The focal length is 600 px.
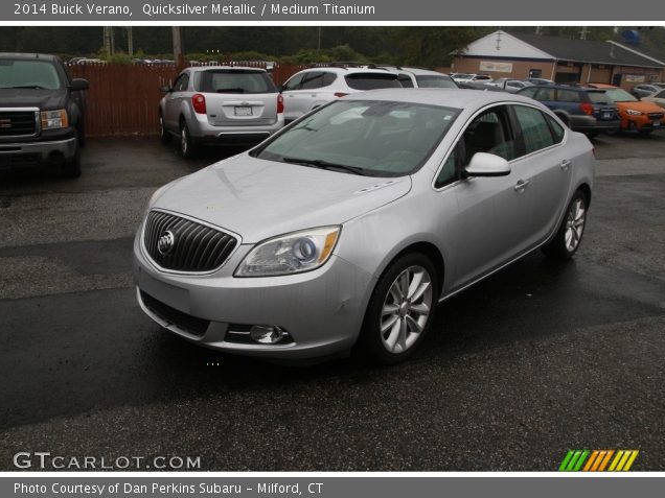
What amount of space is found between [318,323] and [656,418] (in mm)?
1932

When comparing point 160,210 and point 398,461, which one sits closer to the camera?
point 398,461

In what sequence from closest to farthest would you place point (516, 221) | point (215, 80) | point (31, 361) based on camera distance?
point (31, 361) → point (516, 221) → point (215, 80)

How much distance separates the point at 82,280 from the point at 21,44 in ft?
282

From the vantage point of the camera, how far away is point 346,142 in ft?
14.6

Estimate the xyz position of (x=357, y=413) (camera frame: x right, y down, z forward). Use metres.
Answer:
(0.13, 0.89, 3.23)

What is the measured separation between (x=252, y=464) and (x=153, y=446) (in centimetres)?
51

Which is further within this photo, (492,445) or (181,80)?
(181,80)

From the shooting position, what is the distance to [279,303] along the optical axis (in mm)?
3151

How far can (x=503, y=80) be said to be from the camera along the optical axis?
34898mm

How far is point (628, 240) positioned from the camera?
695 centimetres

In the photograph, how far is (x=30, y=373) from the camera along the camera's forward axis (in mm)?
3526

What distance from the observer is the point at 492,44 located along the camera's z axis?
64730 mm

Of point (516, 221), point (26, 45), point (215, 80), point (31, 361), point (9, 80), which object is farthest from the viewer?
point (26, 45)

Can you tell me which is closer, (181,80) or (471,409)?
(471,409)

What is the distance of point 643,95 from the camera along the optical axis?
32836 mm

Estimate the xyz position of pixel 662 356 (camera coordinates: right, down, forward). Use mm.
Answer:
(2220, 725, 4044)

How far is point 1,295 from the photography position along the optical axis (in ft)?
15.3

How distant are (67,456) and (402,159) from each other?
2.64 meters

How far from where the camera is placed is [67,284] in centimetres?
497

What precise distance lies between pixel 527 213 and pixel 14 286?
4.17 metres

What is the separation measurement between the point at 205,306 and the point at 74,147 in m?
6.46

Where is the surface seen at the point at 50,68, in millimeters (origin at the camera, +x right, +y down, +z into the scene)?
(-4506, -2893, 9607)
